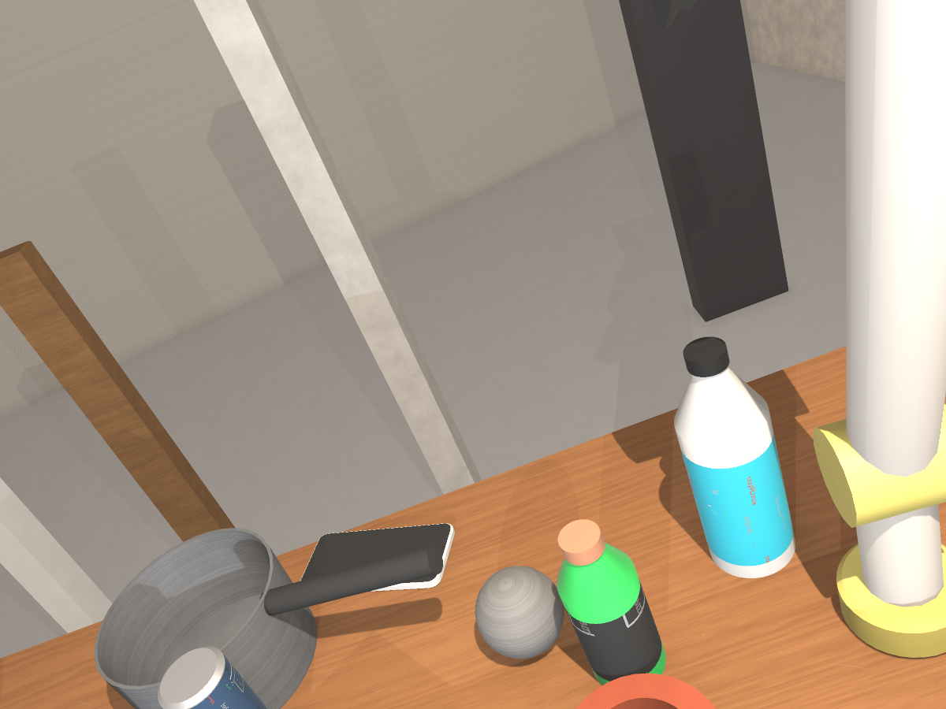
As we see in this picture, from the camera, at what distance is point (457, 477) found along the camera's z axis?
6.890 ft

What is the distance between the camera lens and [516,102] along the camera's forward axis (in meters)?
3.878

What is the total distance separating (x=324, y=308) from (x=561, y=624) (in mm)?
3016

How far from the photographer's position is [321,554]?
857 mm

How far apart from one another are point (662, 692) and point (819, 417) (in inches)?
12.83

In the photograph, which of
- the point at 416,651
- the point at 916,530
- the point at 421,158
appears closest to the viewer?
the point at 916,530

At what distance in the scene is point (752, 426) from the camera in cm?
59.1

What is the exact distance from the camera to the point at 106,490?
2.968m

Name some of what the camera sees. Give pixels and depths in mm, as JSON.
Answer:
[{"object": "pot", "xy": [219, 603], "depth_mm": 844}]

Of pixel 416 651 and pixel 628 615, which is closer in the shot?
pixel 628 615

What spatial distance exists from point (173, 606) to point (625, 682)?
45.6 cm

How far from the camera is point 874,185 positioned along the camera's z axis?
351 millimetres

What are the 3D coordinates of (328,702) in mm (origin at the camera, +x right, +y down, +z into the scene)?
(-124, 298, 713)

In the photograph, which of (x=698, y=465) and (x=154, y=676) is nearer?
(x=698, y=465)

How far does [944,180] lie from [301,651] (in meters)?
0.628

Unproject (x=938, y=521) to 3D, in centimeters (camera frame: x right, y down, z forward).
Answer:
(29.8, 10.7, 53.4)

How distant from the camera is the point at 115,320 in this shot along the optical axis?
3757 mm

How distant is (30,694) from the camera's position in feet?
2.788
